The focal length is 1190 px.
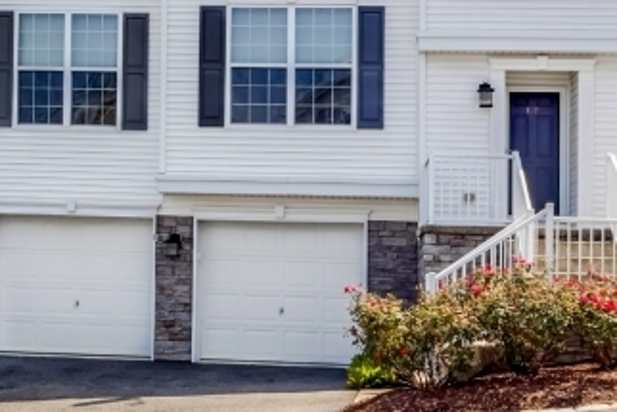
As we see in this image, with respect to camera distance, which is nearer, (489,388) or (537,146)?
(489,388)

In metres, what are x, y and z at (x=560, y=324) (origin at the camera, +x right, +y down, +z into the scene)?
(2.51, 1.18, 11.76)

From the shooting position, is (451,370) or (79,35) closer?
(451,370)

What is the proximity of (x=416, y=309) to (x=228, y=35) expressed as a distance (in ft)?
21.1

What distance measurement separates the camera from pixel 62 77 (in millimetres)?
17688

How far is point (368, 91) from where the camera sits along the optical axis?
1676 centimetres

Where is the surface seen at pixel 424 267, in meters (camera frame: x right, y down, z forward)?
(1.50, 0.78, 15.29)

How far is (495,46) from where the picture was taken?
16351 millimetres

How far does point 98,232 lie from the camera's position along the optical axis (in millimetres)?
18013

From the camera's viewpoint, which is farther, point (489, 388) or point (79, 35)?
point (79, 35)

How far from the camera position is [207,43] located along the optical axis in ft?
56.1

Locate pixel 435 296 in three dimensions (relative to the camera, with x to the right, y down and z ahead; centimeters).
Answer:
(134, 93, 1244)

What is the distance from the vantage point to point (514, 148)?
1697cm

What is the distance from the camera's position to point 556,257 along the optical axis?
13662 mm

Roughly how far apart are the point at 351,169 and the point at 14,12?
553 centimetres

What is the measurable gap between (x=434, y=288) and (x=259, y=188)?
15.0ft

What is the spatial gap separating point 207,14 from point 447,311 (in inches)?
274

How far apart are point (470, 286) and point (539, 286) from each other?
0.74 metres

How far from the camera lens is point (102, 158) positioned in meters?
17.7

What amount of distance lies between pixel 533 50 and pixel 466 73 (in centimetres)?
100

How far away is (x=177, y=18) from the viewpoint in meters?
17.2
